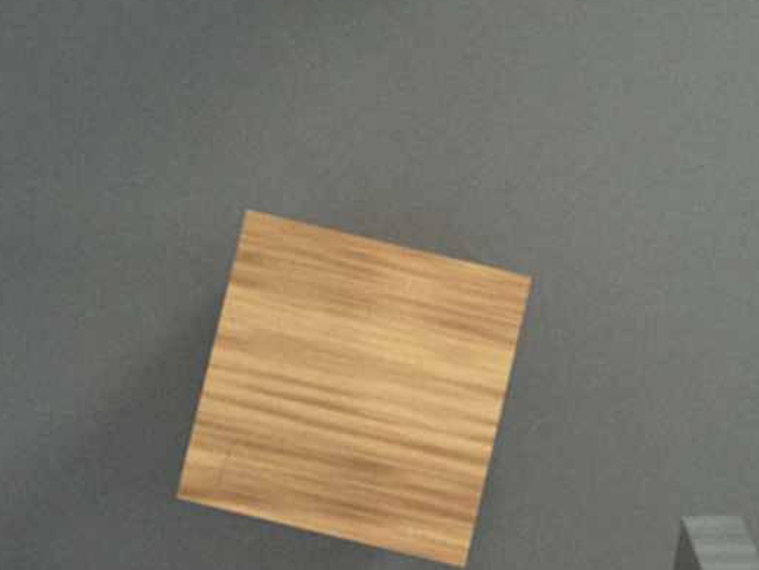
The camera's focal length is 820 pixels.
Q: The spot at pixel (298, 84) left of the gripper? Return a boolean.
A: True
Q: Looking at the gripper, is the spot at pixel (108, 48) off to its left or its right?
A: I'm going with left.
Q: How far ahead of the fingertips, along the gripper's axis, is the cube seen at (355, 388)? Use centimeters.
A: Roughly 2.3 centimeters ahead of the tips.
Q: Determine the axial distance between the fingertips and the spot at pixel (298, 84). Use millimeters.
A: Close to 79 millimeters.
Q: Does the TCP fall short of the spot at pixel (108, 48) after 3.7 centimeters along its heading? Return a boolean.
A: True
